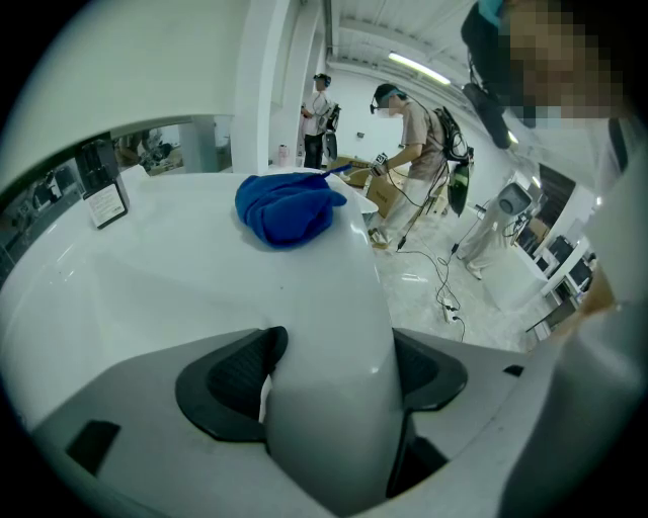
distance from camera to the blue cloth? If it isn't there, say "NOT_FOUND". About 11.6 cm.
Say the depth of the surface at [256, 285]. About 10.9 cm.
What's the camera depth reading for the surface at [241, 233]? About 14.3 cm.
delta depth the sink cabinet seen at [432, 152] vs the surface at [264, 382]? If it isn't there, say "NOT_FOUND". NOT_FOUND
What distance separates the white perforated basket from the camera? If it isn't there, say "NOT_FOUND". NOT_FOUND
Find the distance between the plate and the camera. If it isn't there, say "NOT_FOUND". NOT_FOUND
